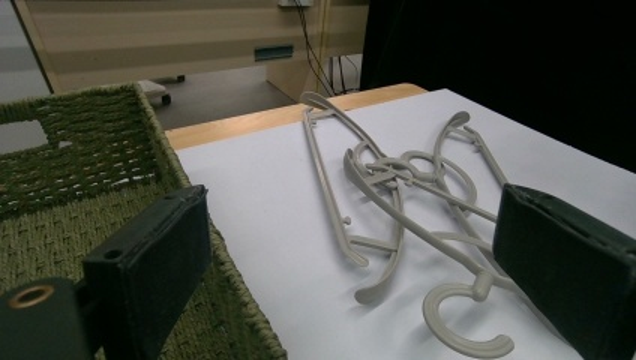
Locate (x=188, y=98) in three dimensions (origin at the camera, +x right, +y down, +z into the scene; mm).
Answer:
(-766, -477, 1904)

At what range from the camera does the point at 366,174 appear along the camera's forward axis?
1.388 feet

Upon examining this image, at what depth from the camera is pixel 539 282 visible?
0.077 m

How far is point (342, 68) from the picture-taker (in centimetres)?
207.6

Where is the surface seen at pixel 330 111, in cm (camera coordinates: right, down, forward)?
(2.1, -11.7, 56.1)

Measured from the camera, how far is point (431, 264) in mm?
324

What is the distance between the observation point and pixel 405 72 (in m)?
1.400

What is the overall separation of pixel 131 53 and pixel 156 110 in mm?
549

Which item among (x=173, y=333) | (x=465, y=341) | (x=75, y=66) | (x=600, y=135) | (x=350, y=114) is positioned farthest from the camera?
(x=75, y=66)

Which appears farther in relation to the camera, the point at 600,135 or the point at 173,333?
the point at 600,135

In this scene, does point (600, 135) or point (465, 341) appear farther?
point (600, 135)

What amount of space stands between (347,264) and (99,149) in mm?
276

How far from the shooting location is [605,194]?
44.7 centimetres

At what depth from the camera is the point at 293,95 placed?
79.68 inches

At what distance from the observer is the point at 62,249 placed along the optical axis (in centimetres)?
28.8

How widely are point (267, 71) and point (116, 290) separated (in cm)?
230.1

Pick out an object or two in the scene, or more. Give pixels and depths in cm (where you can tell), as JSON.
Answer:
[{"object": "basket", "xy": [68, 164], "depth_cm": 32.0}, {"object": "hangers", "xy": [405, 203]}]

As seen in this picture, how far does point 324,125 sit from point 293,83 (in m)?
1.541
